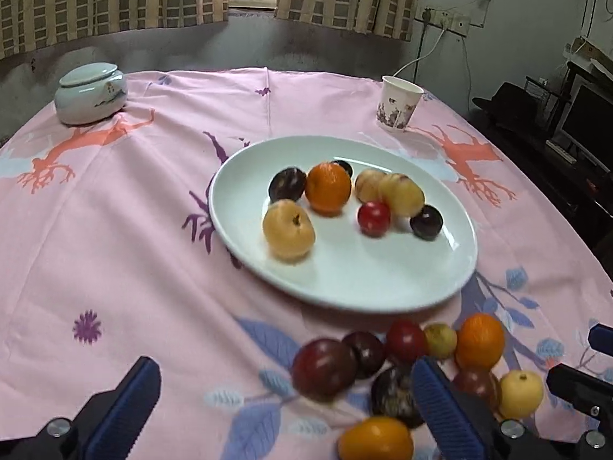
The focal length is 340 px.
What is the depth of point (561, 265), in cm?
30.6
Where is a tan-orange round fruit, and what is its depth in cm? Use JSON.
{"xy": [482, 334], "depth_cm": 20.1}
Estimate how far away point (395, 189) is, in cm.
28.6
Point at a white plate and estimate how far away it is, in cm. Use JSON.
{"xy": [397, 273], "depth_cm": 27.9}
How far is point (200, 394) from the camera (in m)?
0.20
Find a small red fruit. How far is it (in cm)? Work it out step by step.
Pixel: (373, 216)
Endpoints: (374, 201), (374, 237)
Span in pixels = 237 − 201 = 36 px
True span ≈ 3.2 cm
Depth = focal length × true span / span in pixels = 340 × 3.2 / 36 = 30.2 cm
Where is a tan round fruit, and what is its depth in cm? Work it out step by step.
Pixel: (289, 231)
Endpoints: (276, 202), (300, 258)
Span in pixels = √((300 − 276)² + (258 − 202)²) = 61 px
True span ≈ 4.9 cm
Depth = focal length × true span / span in pixels = 340 × 4.9 / 61 = 27.3 cm
